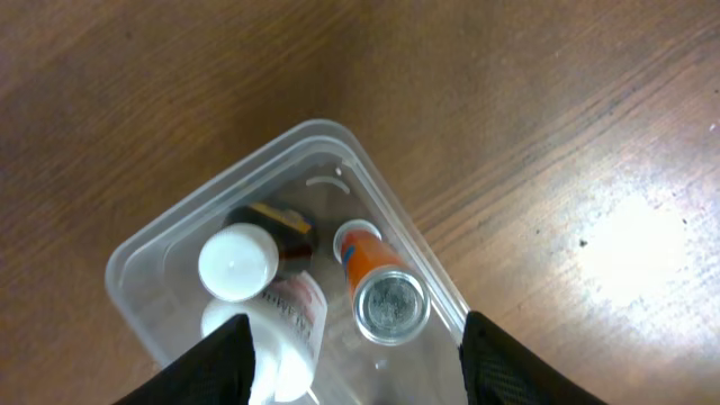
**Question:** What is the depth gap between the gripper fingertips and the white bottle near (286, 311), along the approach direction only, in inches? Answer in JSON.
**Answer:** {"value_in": 2.6}

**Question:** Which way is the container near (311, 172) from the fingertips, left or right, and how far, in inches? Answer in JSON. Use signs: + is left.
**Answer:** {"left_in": 1.4}

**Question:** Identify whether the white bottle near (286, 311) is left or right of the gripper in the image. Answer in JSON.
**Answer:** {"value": "left"}

